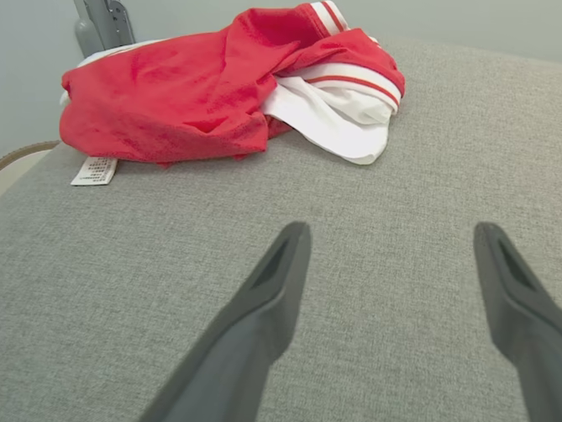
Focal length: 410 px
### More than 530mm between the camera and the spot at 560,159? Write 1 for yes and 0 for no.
0

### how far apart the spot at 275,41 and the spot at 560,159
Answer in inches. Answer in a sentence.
The spot at 560,159 lies at a distance from the spot at 275,41 of about 9in.

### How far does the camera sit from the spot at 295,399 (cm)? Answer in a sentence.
The distance between the lens and the spot at 295,399 is 19cm.

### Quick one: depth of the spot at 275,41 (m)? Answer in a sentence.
The spot at 275,41 sits 0.33m from the camera.

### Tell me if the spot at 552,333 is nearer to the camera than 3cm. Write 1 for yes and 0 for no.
0

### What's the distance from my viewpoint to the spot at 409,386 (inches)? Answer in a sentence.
The spot at 409,386 lies at roughly 7in from the camera.

